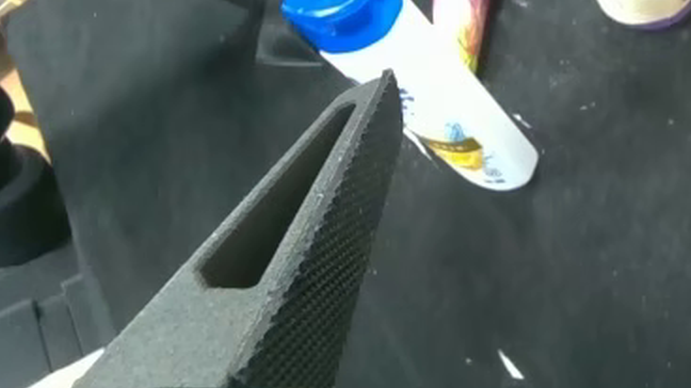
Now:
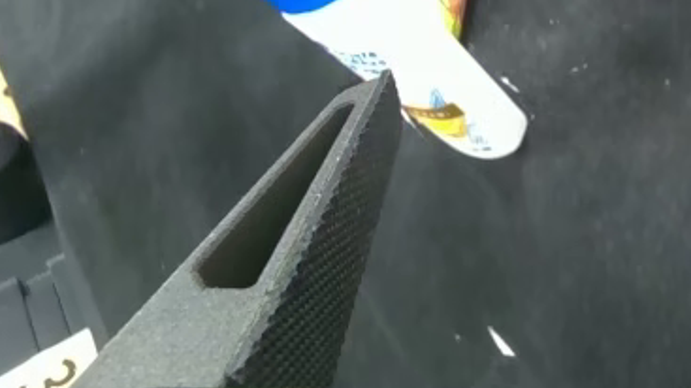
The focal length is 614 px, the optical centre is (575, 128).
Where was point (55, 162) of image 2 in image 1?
[77, 187]
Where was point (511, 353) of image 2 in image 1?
[520, 375]
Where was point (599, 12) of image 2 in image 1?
[607, 54]
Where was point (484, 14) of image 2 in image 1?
[499, 53]
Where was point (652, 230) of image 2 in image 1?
[656, 261]
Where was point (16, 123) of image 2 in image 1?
[40, 147]
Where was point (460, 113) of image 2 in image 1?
[478, 147]
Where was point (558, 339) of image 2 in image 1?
[565, 364]
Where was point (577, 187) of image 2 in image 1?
[584, 219]
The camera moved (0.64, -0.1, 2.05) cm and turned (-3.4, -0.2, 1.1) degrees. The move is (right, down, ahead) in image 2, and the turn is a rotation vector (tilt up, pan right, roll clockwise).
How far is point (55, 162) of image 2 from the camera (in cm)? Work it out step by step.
In image 1: (77, 187)
Lens distortion: too large to triangulate
Depth by eye: about 46.7 cm
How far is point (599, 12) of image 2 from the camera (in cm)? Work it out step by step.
In image 1: (607, 54)
Lens distortion: small
With the camera's turn undone = (607, 54) rotated by (3.4, 0.2, -1.1) degrees = (608, 16)
Shift in x = 608 - 599 = 9 px, too small to triangulate
Depth by eye: about 35.6 cm
